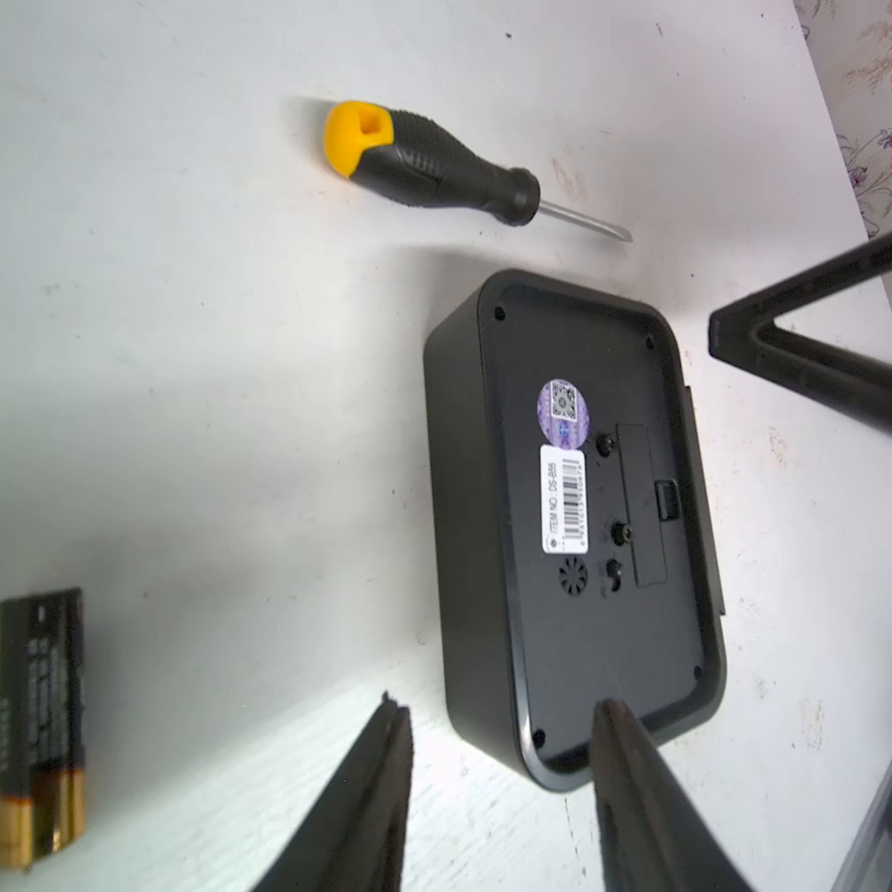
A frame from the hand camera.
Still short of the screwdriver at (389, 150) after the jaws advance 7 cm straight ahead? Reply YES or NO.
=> YES
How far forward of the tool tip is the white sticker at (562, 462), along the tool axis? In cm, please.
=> 8.1 cm
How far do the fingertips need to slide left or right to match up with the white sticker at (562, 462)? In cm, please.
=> 1.8 cm to the right
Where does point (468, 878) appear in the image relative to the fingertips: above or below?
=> Below
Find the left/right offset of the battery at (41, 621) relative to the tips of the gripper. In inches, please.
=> 3.8 in to the left
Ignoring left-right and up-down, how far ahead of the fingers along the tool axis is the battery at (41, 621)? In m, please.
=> 0.015 m
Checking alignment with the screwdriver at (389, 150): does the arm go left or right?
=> Left
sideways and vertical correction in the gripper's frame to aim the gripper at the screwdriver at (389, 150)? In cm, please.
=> 3.8 cm to the left; 9.3 cm up
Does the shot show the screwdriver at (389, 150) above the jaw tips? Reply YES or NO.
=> YES
